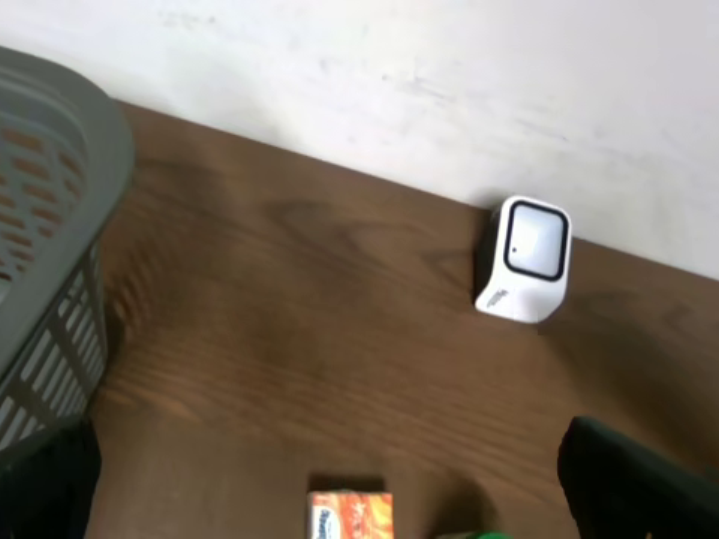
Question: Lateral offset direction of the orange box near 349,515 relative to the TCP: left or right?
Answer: right

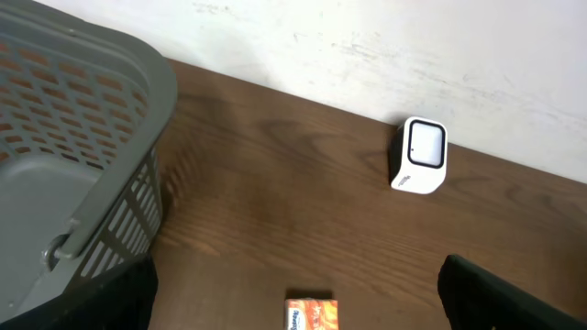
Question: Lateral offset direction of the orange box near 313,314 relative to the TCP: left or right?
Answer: right

